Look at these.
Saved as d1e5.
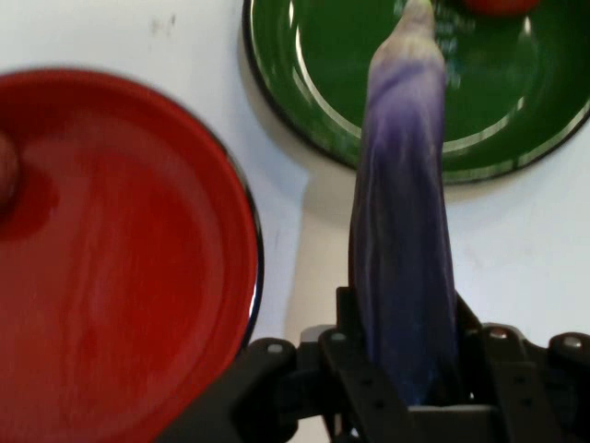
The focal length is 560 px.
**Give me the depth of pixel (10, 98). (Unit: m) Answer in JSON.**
{"value_m": 0.330}

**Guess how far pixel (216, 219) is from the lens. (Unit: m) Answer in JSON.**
{"value_m": 0.331}

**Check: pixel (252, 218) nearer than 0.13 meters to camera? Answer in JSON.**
{"value": false}

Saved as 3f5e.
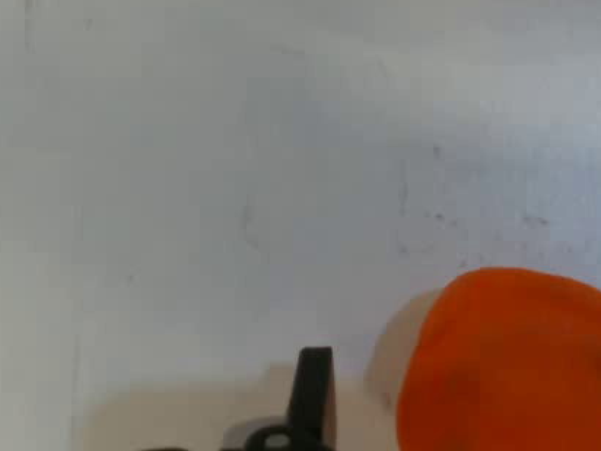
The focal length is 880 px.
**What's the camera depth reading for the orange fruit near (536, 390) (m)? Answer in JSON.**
{"value_m": 0.191}

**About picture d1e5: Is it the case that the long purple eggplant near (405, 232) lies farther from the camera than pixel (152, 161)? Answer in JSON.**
{"value": false}

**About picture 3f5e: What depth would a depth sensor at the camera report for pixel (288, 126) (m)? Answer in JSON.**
{"value_m": 0.253}

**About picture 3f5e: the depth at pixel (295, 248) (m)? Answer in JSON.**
{"value_m": 0.250}

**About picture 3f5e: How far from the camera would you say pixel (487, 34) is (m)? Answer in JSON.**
{"value_m": 0.248}

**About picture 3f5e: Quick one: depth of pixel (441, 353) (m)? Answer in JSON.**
{"value_m": 0.197}

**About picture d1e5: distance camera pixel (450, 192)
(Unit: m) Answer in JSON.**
{"value_m": 0.343}

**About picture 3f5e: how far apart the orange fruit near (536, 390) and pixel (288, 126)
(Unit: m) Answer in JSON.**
{"value_m": 0.105}

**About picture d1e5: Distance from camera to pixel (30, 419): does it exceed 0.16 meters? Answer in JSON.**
{"value": true}

